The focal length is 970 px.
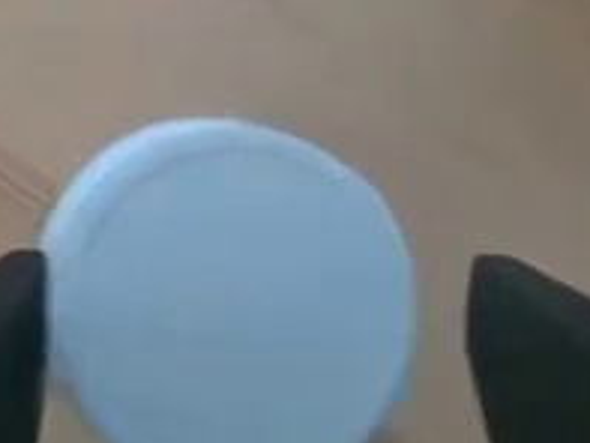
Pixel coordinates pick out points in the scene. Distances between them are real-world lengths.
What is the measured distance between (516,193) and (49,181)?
79 mm

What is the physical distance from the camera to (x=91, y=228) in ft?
0.298

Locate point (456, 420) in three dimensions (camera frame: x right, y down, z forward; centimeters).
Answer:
(2.6, 3.3, 17.1)

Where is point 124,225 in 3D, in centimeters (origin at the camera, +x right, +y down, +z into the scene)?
(-1.6, 0.0, 9.1)

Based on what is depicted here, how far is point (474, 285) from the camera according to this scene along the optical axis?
0.350 ft

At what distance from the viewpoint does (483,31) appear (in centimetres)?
16.9

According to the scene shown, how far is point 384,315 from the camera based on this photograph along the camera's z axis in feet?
0.313

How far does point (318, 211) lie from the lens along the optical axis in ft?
0.309

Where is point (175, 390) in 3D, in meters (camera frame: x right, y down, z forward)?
(-0.011, 0.016, 0.092)

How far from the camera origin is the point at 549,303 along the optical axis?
9.0 centimetres

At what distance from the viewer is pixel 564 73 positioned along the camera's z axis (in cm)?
17.2

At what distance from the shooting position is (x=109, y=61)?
16.1cm

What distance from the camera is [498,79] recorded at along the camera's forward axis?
17.0 cm

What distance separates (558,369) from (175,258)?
3.5 cm

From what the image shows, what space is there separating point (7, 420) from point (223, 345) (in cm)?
2.2

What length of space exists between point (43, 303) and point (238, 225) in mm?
20
